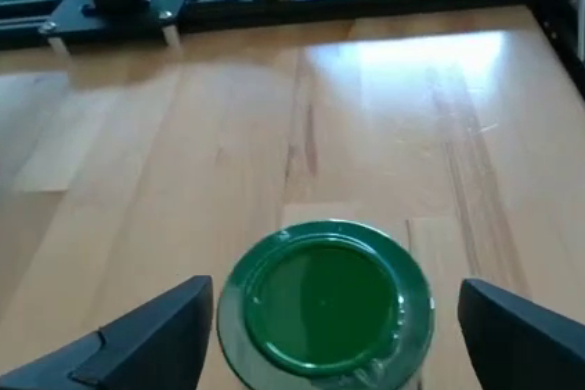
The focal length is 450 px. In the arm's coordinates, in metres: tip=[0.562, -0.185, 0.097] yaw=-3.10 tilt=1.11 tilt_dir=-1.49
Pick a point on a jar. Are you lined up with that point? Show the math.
Jar: at (324, 303)
Going straight down, the gripper lands at: (334, 296)
Offset right in the image ≈ -0.002 m
Offset up in the image ≈ -0.012 m
Image right, in the arm's axes = (cos(yaw), sin(yaw)) = (cos(-3.10), sin(-3.10)) = (-0.999, -0.042)
Image up, in the arm's axes = (-sin(yaw), cos(yaw)) = (0.042, -0.999)
Move = offset right · image right + offset up · image up = -0.002 · (-0.999, -0.042) + (-0.012) · (0.042, -0.999) = (0.001, 0.012) m
New position = tip + move = (0.562, -0.185) + (0.001, 0.012) = (0.563, -0.173) m
Length of the move = √(0.001² + 0.012²) = 0.012 m
Lined up (within 0.02 m)? 0.012 < 0.02, so yes
